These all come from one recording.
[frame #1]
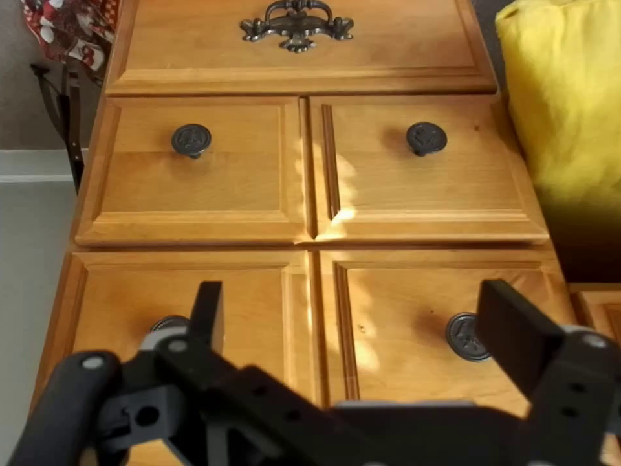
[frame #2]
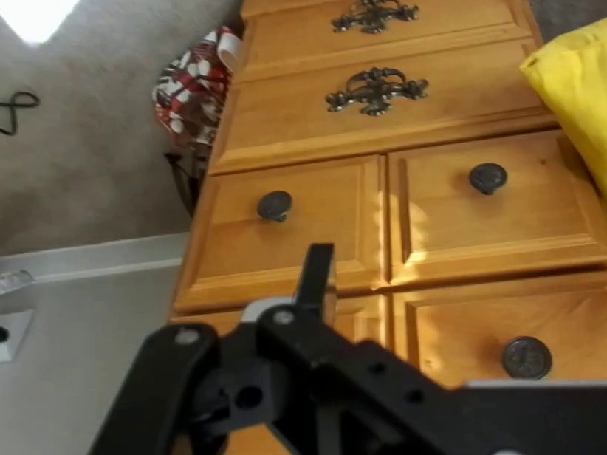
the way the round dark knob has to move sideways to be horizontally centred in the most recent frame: left.
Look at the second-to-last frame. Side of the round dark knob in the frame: left.
